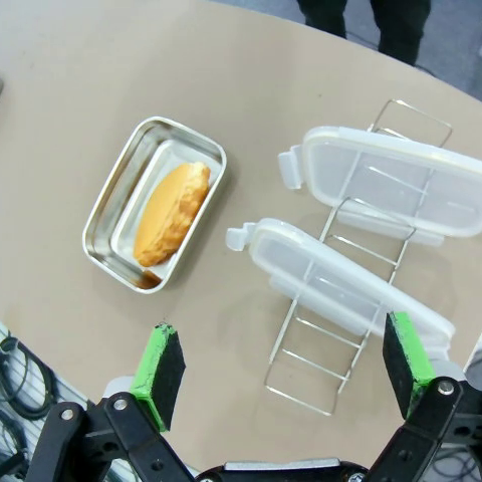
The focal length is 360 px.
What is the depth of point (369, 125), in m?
0.438
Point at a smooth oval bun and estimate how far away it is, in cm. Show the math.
Position in the image: (176, 200)
Edges: (143, 265), (194, 162)
Span in the image = √((194 − 143)² + (265 − 162)²) = 115 px
Actual span ≈ 13.7 cm
Distance from the camera = focal length × actual span ÷ span in the image = 360 × 13.7 ÷ 115 = 42.9 cm
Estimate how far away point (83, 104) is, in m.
0.511
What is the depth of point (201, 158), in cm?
45.6
